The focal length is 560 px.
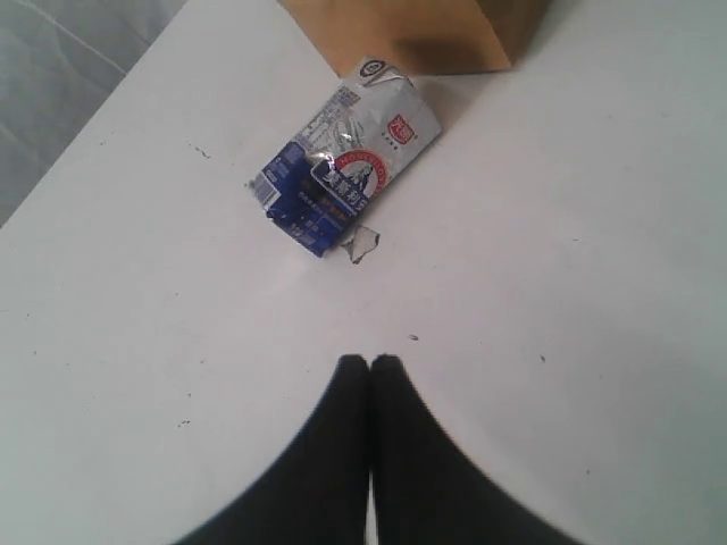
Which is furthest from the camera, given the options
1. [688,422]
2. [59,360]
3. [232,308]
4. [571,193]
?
[59,360]

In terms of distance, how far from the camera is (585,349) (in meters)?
0.211

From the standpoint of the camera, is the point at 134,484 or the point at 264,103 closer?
the point at 134,484

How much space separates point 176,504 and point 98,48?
60.6cm

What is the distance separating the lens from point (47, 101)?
0.702 metres

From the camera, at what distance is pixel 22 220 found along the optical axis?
2.057ft

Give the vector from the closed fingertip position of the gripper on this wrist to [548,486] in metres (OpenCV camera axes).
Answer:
(0.063, 0.051, 0.076)

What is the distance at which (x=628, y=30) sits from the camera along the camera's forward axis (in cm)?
27.3

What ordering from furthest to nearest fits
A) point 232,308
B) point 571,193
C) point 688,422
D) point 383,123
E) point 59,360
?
point 59,360 → point 232,308 → point 383,123 → point 571,193 → point 688,422

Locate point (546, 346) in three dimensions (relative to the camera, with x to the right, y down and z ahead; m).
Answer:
(0.072, 0.039, 0.220)

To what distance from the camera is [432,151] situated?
308 mm

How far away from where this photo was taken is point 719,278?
0.197 metres

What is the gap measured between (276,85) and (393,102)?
0.627ft

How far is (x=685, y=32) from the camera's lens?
254mm

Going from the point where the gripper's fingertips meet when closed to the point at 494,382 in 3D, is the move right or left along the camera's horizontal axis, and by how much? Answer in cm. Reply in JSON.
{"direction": "right", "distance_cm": 5.2}

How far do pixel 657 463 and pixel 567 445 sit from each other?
1.12 inches

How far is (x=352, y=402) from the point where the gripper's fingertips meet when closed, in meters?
0.027

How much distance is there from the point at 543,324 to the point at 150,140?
0.433m

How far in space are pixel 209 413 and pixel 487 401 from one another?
0.162 meters

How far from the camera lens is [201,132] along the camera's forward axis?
480 mm

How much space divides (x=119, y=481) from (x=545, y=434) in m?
0.245

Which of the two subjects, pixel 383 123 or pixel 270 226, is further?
pixel 270 226

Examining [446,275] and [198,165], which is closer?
[446,275]

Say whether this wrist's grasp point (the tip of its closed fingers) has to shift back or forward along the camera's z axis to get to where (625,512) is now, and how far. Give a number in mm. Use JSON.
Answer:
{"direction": "forward", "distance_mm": 60}

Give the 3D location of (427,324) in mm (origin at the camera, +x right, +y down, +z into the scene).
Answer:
(30, 35, 256)

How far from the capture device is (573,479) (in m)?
0.192

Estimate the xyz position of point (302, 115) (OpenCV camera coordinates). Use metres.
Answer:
(-0.042, -0.095, 0.401)
